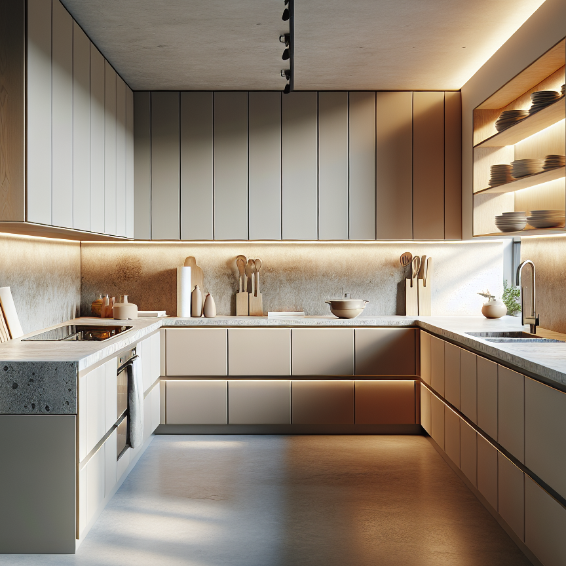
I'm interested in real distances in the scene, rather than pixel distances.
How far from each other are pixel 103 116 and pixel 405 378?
9.69 ft

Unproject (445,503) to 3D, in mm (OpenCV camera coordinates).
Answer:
(898, 1216, 3547)

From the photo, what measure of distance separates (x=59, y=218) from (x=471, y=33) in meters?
2.69

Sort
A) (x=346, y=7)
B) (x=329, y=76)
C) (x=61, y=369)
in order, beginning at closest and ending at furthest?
(x=61, y=369) < (x=346, y=7) < (x=329, y=76)

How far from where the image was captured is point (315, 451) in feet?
15.1

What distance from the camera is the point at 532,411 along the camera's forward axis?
265cm

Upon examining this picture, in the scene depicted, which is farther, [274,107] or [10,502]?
[274,107]

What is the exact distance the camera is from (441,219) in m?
5.29

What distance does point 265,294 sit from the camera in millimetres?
5694

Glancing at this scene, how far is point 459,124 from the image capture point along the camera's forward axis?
5286 mm

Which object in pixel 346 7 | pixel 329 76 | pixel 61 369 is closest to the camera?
pixel 61 369

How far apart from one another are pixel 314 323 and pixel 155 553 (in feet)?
8.03

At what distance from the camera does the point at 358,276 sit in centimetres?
570

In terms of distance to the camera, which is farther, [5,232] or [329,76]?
[329,76]

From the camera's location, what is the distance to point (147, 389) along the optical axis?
15.0 feet

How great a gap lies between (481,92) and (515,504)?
9.83ft

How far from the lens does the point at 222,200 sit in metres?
5.30

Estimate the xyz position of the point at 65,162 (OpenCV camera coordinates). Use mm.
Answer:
(-1177, -650, 3514)

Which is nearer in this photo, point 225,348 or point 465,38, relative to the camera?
point 465,38

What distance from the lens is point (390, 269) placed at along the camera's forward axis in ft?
18.7

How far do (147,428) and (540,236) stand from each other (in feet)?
10.00

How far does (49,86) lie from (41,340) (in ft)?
4.60

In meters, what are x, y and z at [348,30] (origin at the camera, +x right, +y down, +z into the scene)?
(0.39, -1.53, 3.91)
